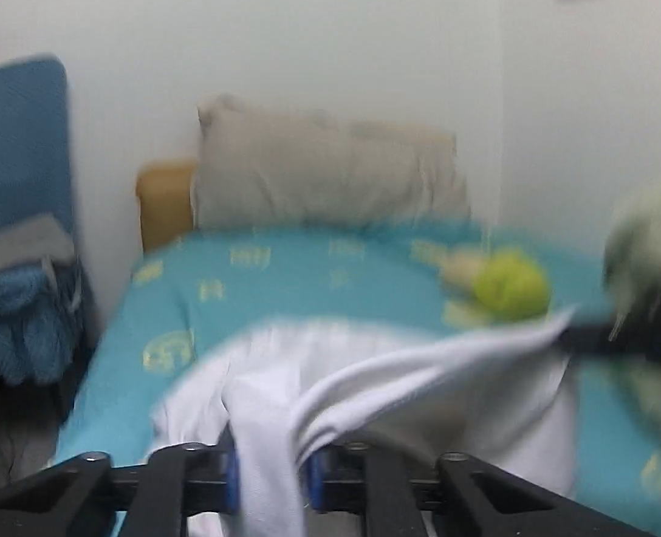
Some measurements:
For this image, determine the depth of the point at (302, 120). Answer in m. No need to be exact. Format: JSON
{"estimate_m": 1.09}

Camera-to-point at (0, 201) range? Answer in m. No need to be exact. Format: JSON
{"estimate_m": 0.96}

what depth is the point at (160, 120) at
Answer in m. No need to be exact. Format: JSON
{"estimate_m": 1.10}

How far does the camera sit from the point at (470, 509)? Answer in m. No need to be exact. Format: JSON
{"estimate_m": 0.07}

